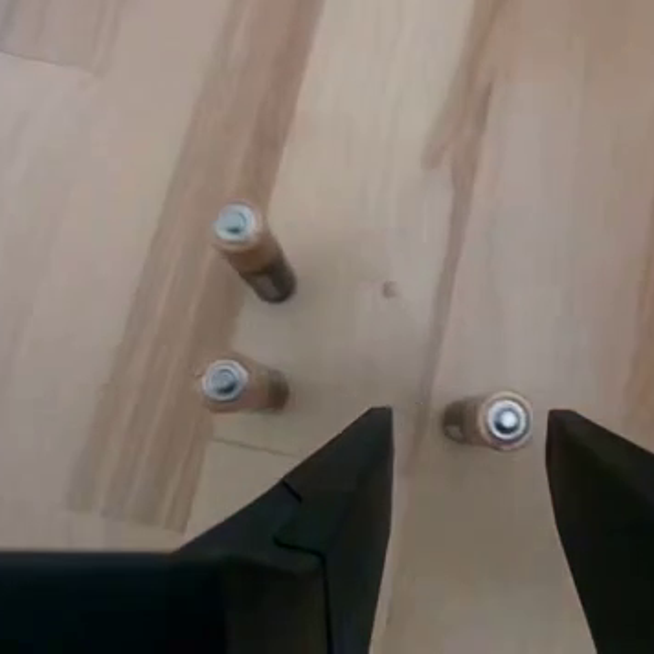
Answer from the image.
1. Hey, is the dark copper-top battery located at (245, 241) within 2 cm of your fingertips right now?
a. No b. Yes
a
